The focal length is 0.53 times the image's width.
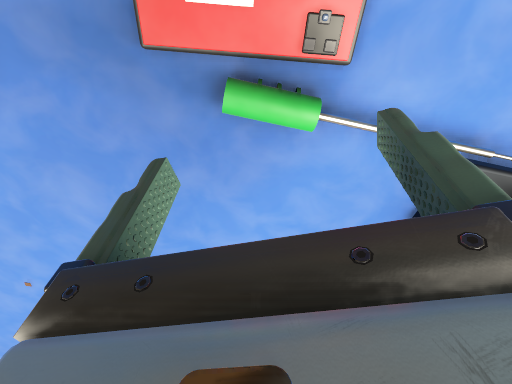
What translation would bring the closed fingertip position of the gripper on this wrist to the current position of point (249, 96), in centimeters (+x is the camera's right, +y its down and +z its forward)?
(-1.1, -4.6, 4.6)

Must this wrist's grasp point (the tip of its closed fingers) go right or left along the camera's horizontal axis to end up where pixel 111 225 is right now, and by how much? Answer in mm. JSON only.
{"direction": "left", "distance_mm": 65}

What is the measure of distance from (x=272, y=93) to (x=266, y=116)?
16 mm

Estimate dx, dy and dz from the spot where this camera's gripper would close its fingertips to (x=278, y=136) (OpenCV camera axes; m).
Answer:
(0.012, -0.026, 0.090)

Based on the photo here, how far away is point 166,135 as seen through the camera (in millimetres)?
245

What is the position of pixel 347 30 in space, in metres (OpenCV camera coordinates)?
(0.060, -0.105, 0.183)

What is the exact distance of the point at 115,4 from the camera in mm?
187

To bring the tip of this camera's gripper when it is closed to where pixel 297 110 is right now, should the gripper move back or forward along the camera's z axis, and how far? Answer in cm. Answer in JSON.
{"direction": "forward", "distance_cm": 5.0}

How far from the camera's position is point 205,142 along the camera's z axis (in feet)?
0.811

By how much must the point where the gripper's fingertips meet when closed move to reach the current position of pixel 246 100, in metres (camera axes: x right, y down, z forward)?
(-0.014, -0.043, 0.047)

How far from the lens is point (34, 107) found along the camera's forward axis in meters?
0.234

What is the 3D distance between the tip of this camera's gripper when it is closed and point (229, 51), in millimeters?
90

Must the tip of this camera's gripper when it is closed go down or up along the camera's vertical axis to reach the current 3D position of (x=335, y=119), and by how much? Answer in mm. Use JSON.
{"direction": "up", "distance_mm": 33}

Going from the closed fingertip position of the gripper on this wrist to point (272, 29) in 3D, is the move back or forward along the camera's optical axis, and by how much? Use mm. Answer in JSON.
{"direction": "forward", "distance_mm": 33}

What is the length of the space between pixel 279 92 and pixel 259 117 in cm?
2.3

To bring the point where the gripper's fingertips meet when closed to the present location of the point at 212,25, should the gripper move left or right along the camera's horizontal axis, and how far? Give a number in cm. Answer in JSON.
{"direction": "left", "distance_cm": 3.5}

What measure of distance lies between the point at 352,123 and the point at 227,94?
0.097m

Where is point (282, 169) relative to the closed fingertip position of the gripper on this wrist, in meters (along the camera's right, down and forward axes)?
(0.018, 0.001, 0.110)

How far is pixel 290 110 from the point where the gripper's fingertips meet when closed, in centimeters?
6.4

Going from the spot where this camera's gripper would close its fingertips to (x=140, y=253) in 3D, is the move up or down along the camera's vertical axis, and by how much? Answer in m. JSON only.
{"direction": "down", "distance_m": 0.047}
